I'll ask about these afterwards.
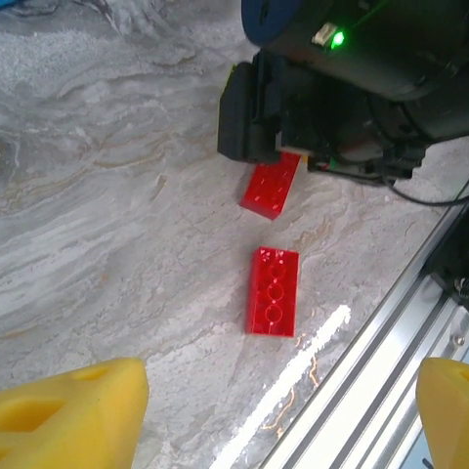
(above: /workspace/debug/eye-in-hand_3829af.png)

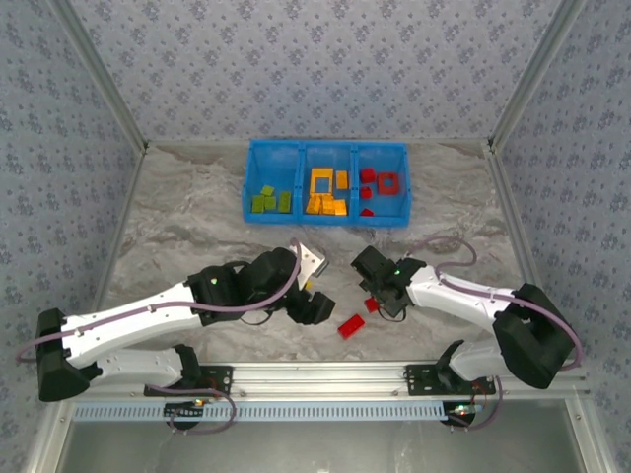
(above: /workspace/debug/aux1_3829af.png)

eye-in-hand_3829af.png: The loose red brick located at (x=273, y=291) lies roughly 189 mm from the fingertips.
